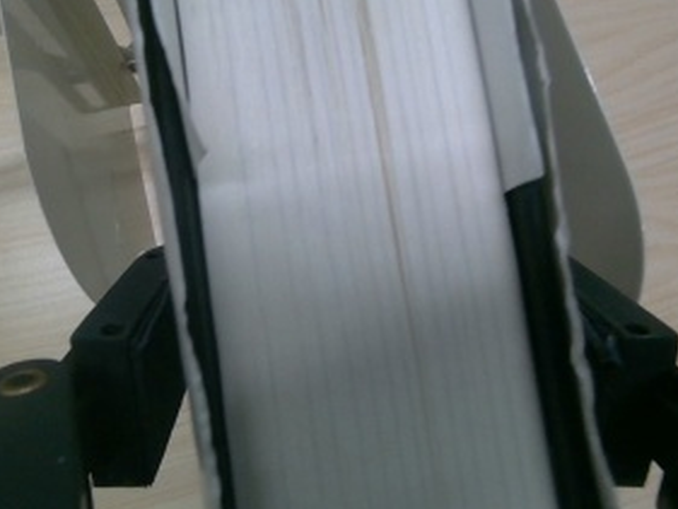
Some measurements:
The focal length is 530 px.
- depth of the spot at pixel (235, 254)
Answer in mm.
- 68 millimeters
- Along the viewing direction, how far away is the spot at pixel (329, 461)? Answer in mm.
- 68 millimeters
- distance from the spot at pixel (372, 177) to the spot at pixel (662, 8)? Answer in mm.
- 347 millimeters
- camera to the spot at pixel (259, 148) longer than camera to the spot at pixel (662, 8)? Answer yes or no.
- No
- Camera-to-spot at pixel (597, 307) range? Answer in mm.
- 80 millimeters
